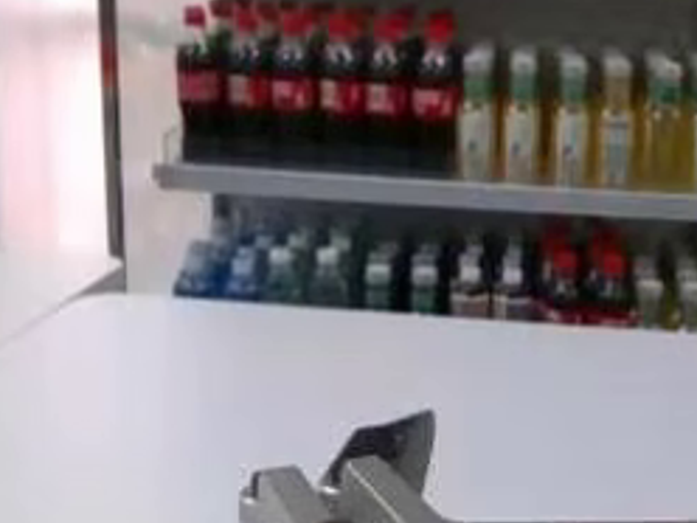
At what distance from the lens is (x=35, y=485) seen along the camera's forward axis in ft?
1.507

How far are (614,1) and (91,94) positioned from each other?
1.315 metres

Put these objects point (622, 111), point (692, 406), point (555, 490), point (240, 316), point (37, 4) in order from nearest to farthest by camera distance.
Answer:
point (555, 490) < point (692, 406) < point (240, 316) < point (622, 111) < point (37, 4)

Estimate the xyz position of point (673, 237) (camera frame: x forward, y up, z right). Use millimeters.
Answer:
(1585, 41, 578)

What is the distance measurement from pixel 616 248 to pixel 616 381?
3.309 ft

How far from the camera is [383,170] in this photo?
1463 mm

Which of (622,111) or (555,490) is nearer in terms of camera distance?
(555,490)

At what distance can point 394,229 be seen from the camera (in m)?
1.717

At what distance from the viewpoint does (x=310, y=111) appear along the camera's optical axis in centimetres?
148.1

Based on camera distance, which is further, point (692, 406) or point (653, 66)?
point (653, 66)

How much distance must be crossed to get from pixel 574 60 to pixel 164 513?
114.1cm

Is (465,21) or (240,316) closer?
(240,316)

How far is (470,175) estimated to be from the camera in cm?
145.1

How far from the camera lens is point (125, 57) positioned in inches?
61.94

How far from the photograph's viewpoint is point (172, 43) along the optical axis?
1.640 meters

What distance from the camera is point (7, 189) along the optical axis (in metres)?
2.459

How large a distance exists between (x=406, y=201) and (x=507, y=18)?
46.0 centimetres

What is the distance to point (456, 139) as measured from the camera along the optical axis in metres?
1.465

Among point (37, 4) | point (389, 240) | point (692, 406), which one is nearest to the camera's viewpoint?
point (692, 406)

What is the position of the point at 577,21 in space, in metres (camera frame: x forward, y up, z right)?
(1.655, 0.445, 0.421)

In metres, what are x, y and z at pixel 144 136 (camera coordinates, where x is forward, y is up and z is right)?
(1.630, 0.208, -0.324)

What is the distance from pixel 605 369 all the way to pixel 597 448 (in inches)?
3.98

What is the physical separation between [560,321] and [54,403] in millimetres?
1042
